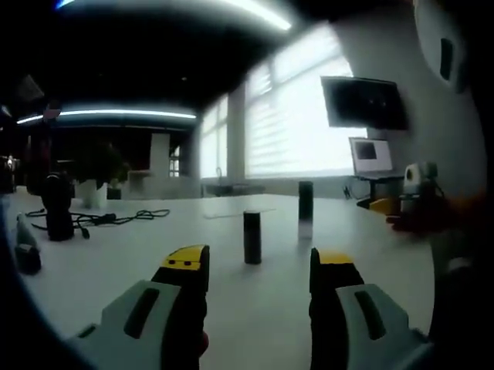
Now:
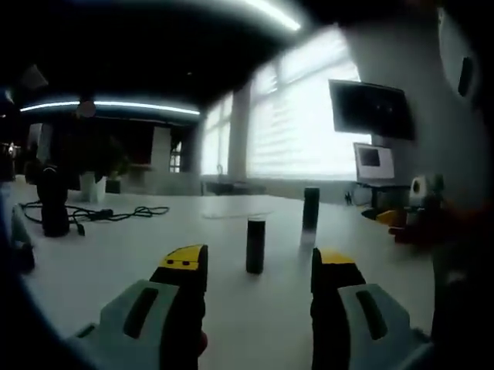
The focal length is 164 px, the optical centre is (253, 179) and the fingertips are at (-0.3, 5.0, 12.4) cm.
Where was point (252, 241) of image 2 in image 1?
[249, 233]
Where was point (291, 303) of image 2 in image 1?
[290, 298]
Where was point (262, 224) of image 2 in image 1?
[257, 216]
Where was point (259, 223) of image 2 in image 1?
[255, 216]
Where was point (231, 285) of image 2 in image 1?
[230, 279]
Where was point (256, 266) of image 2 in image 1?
[254, 256]
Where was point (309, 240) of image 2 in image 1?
[306, 234]
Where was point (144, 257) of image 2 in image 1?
[147, 257]
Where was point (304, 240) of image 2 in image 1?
[301, 234]
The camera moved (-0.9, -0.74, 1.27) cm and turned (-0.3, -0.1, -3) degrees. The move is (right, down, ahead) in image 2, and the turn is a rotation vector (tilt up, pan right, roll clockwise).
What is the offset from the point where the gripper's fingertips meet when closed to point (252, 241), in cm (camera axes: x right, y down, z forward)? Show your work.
Same point in image 1: (249, 233)
Lens distortion: small
Without the rotation = (249, 233) rotated by (0.3, 0.1, 3) degrees = (246, 232)
Shift in y = 232 - 241 = -9 px, too small to triangulate
Estimated depth ~ 21.1 cm
Right of the camera ~ 0.0 cm
Down from the camera ~ 8.3 cm
From the fingertips = (right, down, depth) - fingertips = (0.0, 8.3, 21.1) - (-0.3, 5.0, 12.4) = (0.3, 3.3, 8.7) cm
Would closing now pinch that exact spot? no
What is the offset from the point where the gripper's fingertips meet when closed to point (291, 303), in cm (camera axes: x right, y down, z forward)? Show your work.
Same point in image 1: (290, 298)
Lens distortion: too large to triangulate
Estimated depth ~ 14.5 cm
Right of the camera ~ 4.4 cm
Down from the camera ~ 14.2 cm
From the fingertips = (right, down, depth) - fingertips = (4.4, 14.2, 14.5) - (-0.3, 5.0, 12.4) = (4.7, 9.2, 2.1) cm
Would closing now pinch that exact spot? no
